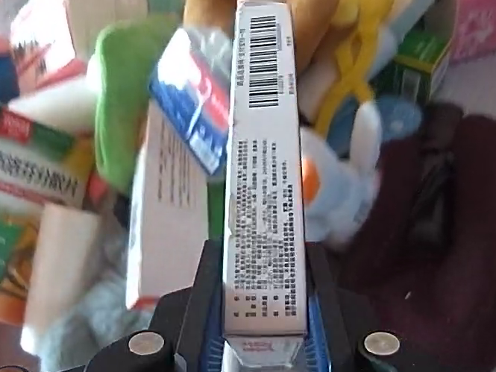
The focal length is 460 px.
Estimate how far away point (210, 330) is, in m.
0.084
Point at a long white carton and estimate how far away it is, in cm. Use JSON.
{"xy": [262, 232], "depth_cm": 10.6}
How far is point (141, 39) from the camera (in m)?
0.305
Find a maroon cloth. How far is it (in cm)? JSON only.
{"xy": [465, 303], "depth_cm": 22.7}
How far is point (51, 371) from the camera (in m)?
0.220
